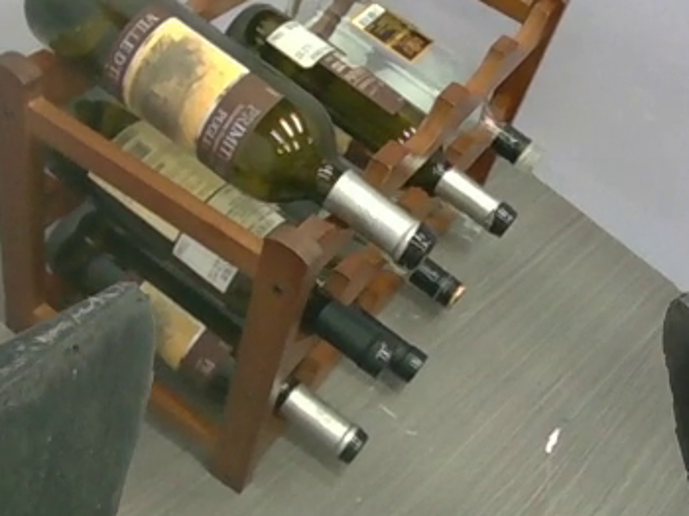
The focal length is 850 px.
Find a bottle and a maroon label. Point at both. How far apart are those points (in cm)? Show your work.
Bottle: at (103, 16), depth ≈ 50.1 cm
Maroon label: at (249, 101), depth ≈ 49.2 cm
Difference in the image plane ≈ 10.2 cm
Depth difference = 50.1 − 49.2 = 0.9 cm
Distance = √(difference in the image plane² + depth difference²) = √(10.2² + 0.9²) = 10.2 cm
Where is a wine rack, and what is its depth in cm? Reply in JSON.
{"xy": [40, 81], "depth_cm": 50.6}
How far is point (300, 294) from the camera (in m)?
0.477
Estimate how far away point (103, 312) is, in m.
0.127
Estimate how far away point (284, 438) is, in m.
0.675
